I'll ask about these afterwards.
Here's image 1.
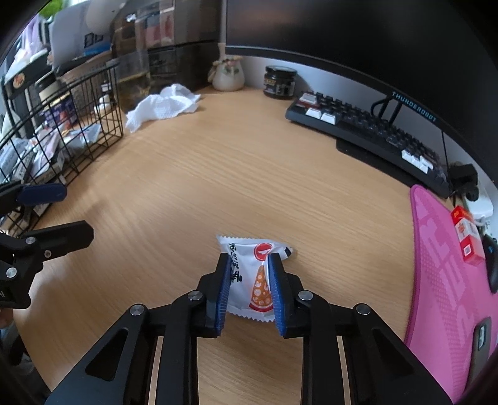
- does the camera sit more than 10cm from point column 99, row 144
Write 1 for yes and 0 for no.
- 1
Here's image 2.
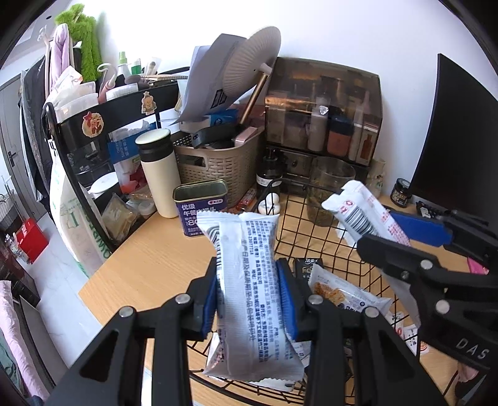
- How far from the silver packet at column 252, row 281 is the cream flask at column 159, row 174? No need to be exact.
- 29cm.
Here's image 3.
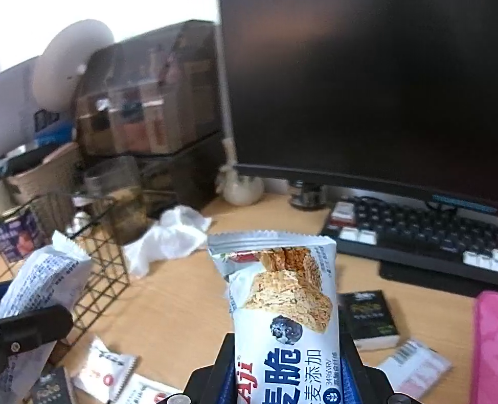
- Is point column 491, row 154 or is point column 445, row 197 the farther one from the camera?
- Point column 445, row 197.
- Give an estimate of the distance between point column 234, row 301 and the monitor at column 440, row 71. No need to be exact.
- 27cm.
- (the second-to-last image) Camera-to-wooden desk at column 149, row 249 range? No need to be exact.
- 33cm.
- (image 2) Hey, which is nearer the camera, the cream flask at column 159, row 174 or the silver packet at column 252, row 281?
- The silver packet.
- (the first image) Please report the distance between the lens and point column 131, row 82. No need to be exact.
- 25cm.
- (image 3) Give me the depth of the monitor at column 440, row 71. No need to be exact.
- 24cm.
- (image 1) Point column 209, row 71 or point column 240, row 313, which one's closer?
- Point column 240, row 313.
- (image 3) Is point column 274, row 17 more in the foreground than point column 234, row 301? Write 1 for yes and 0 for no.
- 0
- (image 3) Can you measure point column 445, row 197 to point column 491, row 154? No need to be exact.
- 7cm.
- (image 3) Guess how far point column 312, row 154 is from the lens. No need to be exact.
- 35cm.
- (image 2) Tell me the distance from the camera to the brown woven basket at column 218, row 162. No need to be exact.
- 33cm.
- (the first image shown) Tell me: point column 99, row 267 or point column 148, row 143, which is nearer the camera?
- Point column 99, row 267.
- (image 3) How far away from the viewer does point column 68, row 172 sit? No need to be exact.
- 54cm.
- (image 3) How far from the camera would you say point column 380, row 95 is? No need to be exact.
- 28cm.
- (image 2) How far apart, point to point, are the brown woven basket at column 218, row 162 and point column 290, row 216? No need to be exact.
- 18cm.
